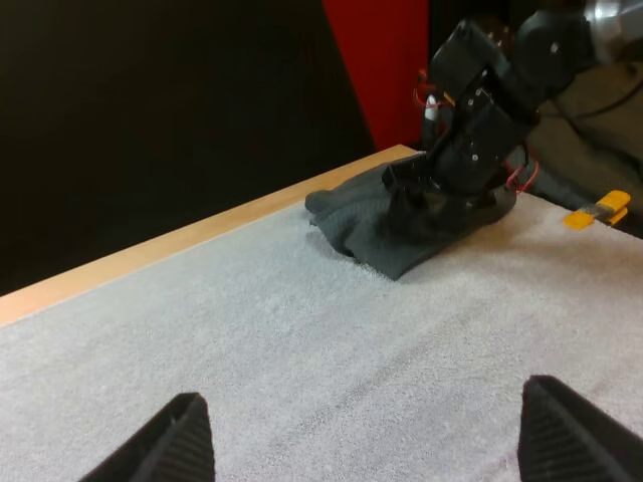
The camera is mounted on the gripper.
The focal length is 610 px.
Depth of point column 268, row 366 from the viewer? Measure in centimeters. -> 44.6 centimeters
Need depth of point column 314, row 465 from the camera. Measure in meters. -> 0.376 meters
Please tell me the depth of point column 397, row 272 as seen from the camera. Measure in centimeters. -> 52.2 centimeters
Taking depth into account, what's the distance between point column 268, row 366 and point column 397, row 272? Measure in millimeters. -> 143 millimeters
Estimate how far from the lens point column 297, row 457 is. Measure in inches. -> 15.0 inches
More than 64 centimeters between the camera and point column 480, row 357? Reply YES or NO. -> NO
